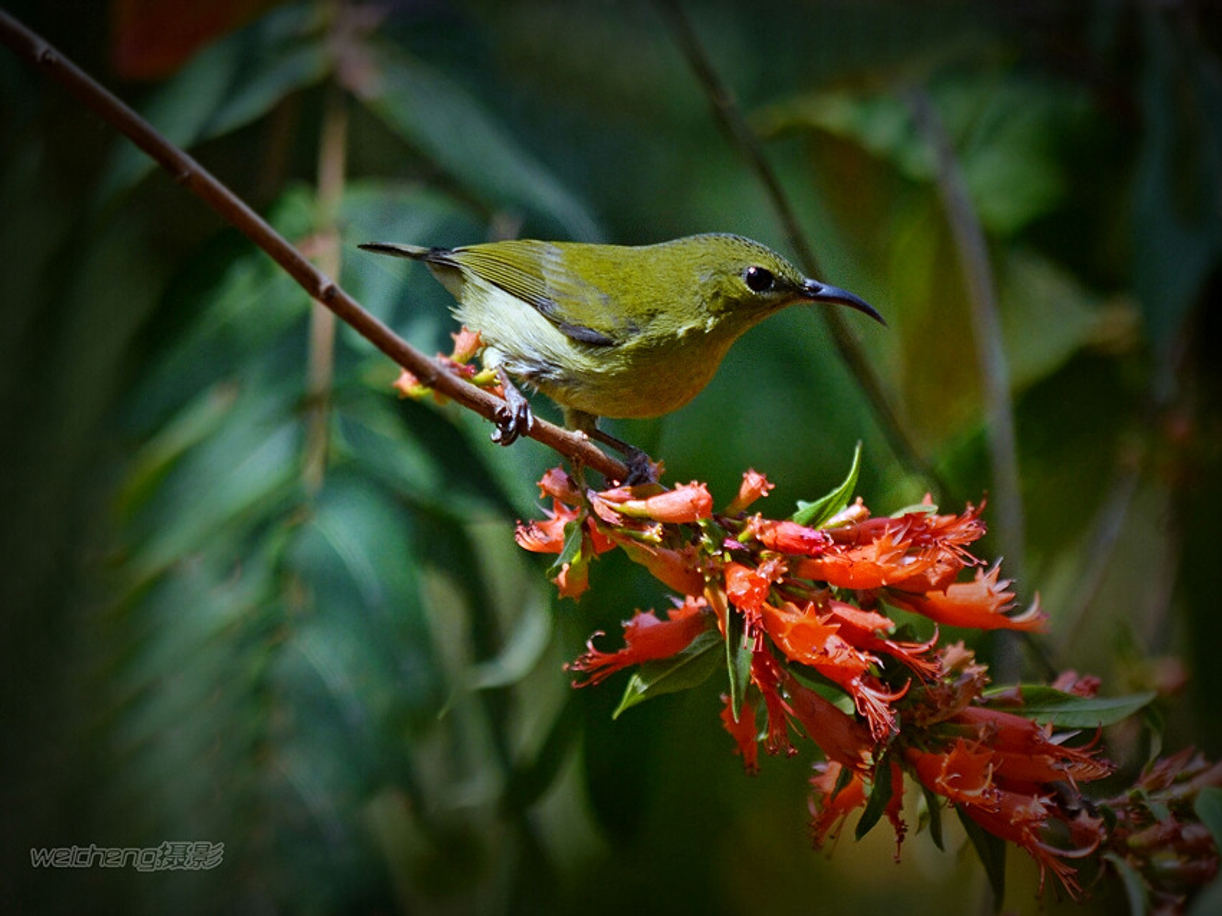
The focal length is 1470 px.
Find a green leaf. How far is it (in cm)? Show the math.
Location: (1073, 706)
Edge pixels: (985, 698), (1149, 702)
Size in the image = √((1149 - 985)² + (702 - 698)²) = 164 px
Real size ≈ 2.9 cm
Depth = focal length × real size / size in the image = 1470 × 2.9 / 164 = 26.0 cm
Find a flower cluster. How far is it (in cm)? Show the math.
Location: (844, 653)
Edge pixels: (542, 485), (1107, 830)
Size in the image = √((1107 - 542)² + (830 - 485)²) = 662 px
Real size ≈ 11.6 cm
Depth = focal length × real size / size in the image = 1470 × 11.6 / 662 = 25.8 cm
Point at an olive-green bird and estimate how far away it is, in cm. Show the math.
Location: (611, 319)
Edge pixels: (361, 246), (874, 311)
Size in the image = √((874 - 361)² + (311 - 246)²) = 517 px
Real size ≈ 9.9 cm
Depth = focal length × real size / size in the image = 1470 × 9.9 / 517 = 28.1 cm
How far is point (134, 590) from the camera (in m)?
0.33
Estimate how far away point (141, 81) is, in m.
0.38
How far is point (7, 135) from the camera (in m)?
0.36
